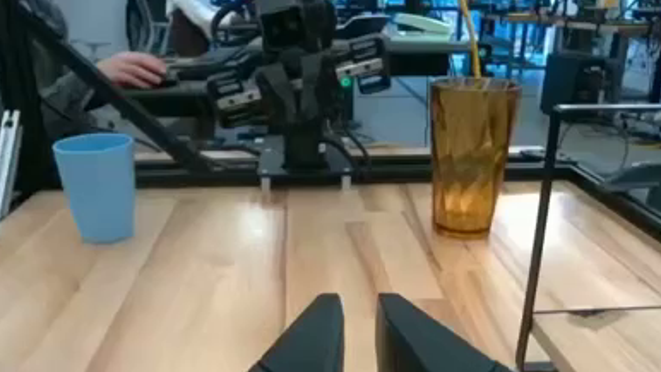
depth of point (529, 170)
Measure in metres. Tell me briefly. Maybe 0.783 m.
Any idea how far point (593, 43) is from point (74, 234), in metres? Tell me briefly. About 4.724 m.
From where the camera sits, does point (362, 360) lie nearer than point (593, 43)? yes
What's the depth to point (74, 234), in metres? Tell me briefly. Around 0.563 m.
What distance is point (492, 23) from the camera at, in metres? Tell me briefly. 4.641 m or so.
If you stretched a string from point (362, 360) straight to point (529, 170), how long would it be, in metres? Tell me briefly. approx 0.507 m
